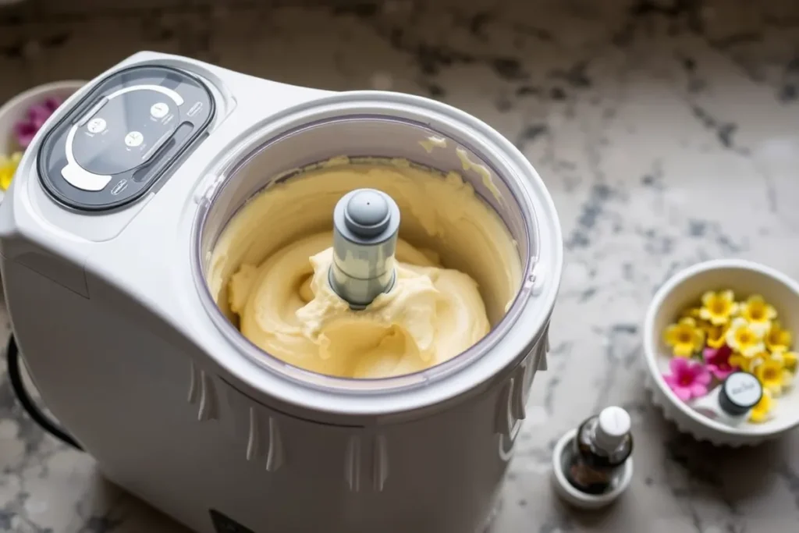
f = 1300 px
### Using depth, how far is the dropper bottle @ (598, 453) from the creamy yellow ice cream @ (400, 317)?
17.9 cm

### Is the camera closer to the pink flower @ (34, 121) than to the metal paddle shaft @ (364, 246)?
no

### What is the direct line distance between the pink flower @ (34, 121) and the metal paddle shaft @ (364, 246)?
34.6 cm

### i need the depth for the control panel @ (124, 136)
58.9 cm

